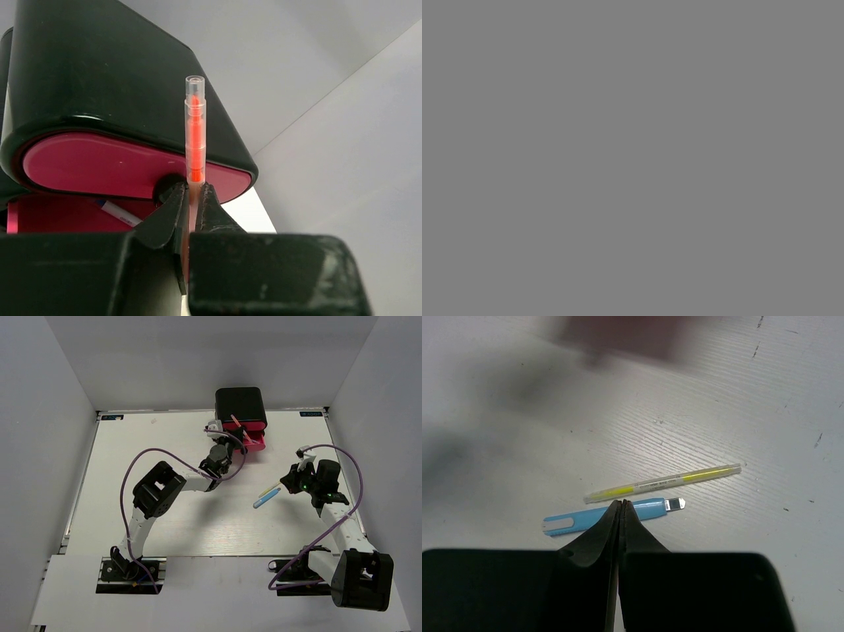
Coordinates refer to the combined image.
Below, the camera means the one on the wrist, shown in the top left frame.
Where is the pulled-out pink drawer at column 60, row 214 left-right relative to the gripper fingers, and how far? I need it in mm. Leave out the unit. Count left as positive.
94
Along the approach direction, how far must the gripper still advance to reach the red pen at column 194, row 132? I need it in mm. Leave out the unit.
6
